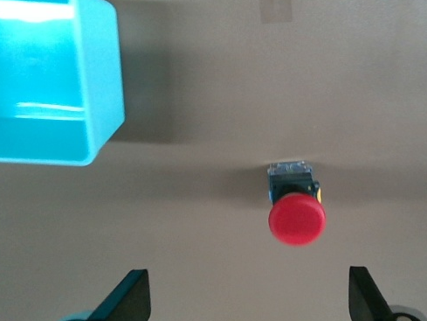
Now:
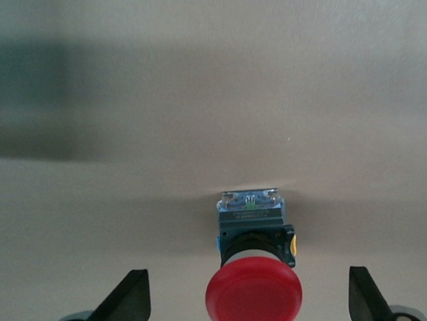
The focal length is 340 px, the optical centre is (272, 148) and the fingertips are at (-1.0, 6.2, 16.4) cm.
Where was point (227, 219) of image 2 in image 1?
[275, 178]
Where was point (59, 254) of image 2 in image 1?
[161, 207]
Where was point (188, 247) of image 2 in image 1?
[245, 202]
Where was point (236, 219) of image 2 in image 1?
[281, 178]
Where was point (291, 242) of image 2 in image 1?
[317, 193]
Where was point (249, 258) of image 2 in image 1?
[294, 196]
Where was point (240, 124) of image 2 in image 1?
[282, 117]
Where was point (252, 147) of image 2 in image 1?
[290, 132]
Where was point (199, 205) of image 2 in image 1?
[254, 173]
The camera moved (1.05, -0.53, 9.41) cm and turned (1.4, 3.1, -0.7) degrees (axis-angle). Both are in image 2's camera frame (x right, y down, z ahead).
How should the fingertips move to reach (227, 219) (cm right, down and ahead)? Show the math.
Same point in image 1: (275, 178)
Lens distortion: small
Without the rotation = (275, 178) rotated by (-1.4, -3.1, 0.7) degrees = (256, 186)
Shift in y = 186 - 219 = -33 px
Pixels from centre = 186 - 148 = 38 px
Depth = (focal length × move down - pixels from centre × move ahead) / shift = (340 × (-0.53) - 38 × 9.41) / (-33) = (-180.2 - 357.58) / (-33) = -537.78 / (-33) = 16.3 cm
Right of the camera = (x - centre x) × depth / focal length = (227 - 272) × 16.3 / 340 = -2.2 cm
Down from the camera = (y - centre y) × depth / focal length = (219 - 148) × 16.3 / 340 = 3.4 cm
From the fingertips = (right, down, depth) - fingertips = (-2.2, 3.4, 16.3) - (-1.0, 6.2, 16.4) = (-1.2, -2.8, -0.1) cm
Between the fingers? no
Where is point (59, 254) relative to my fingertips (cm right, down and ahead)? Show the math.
Same point in image 1: (161, 207)
Lens distortion: small
Without the rotation = (161, 207) rotated by (-1.4, -3.1, 0.7) degrees = (139, 215)
Shift in x = 139 - 59 = 80 px
Pixels from centre = 139 - 272 = -133 px
Depth = (focal length × move right - pixels from centre × move ahead) / shift = (340 × 1.05 - (-133) × 9.41) / 80 = (357 - (-1251.53)) / 80 = 1608.53 / 80 = 20.1 cm
Right of the camera ≈ -12.8 cm
Down from the camera ≈ 6.4 cm
From the fingertips = (right, down, depth) - fingertips = (-12.8, 6.4, 20.1) - (-1.0, 6.2, 16.4) = (-11.8, 0.2, 3.7) cm
Between the fingers? no
